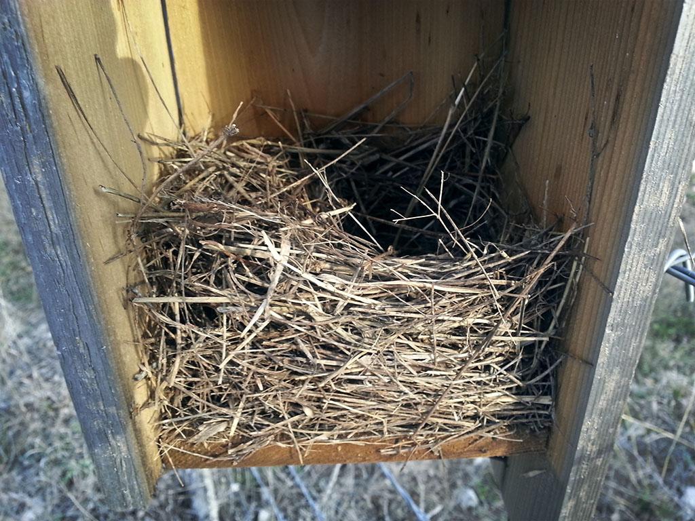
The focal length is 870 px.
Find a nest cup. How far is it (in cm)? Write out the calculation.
Pixel: (350, 285)
Edges: (138, 310), (576, 258)
Span in pixels = sqrt((576 - 138)^2 + (310 - 258)^2) = 441 px
Actual span: about 14.0 cm
Depth = focal length * actual span / span in pixels = 870 * 14.0 / 441 = 27.6 cm
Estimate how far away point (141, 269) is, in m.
0.271
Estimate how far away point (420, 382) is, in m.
0.275
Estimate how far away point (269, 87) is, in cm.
32.9
